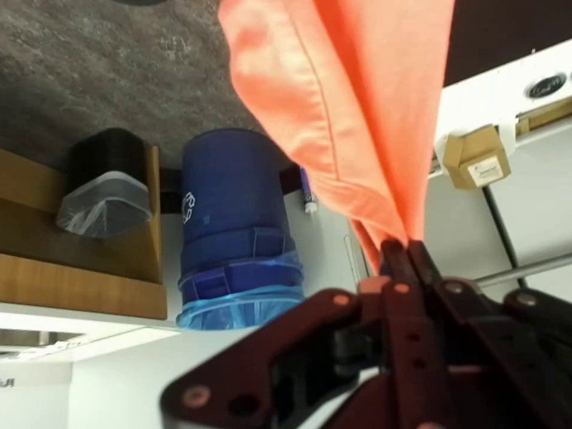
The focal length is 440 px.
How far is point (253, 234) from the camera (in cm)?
193.2
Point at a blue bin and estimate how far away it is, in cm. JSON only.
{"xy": [241, 280], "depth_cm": 184.7}
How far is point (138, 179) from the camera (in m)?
1.96
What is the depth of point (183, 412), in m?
0.08
